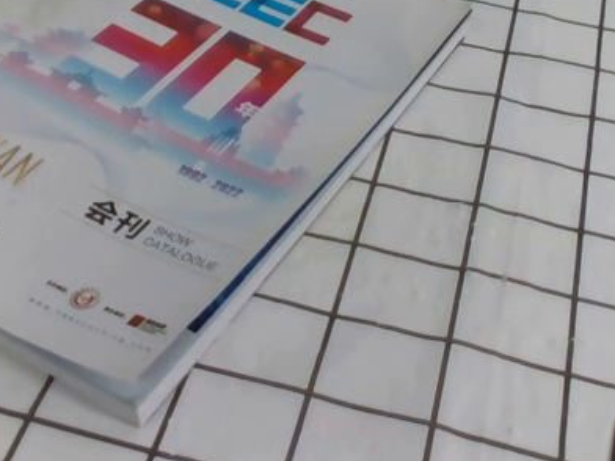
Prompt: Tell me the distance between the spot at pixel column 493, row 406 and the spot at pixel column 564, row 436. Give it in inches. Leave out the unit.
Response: 1.1

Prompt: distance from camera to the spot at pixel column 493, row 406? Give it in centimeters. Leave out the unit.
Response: 36.8

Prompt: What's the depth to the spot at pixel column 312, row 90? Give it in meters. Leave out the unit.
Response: 0.472

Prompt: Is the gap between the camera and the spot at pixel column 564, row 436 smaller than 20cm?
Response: No

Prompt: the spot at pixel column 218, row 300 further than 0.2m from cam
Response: Yes

